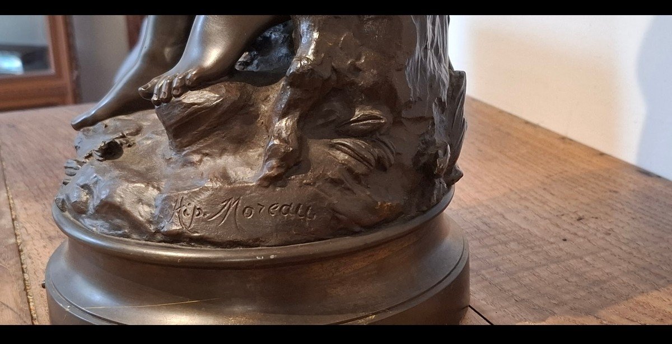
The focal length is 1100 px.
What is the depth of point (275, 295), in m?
0.50
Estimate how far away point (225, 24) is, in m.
0.51
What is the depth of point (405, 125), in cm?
52.6
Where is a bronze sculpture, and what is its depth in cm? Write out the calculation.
Pixel: (272, 173)
Edge pixels: (54, 210), (460, 143)
Span in the image = √((460 − 54)² + (210 − 143)²) = 411 px
True span ≈ 19.2 cm
Distance from the camera = focal length × true span ÷ span in the image = 1100 × 19.2 ÷ 411 = 51.4 cm
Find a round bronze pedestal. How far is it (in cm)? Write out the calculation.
Pixel: (264, 279)
Edge pixels: (49, 283), (466, 276)
Span in the image = √((466 − 49)² + (283 − 276)²) = 417 px
True span ≈ 19.3 cm
Distance from the camera = focal length × true span ÷ span in the image = 1100 × 19.3 ÷ 417 = 50.9 cm
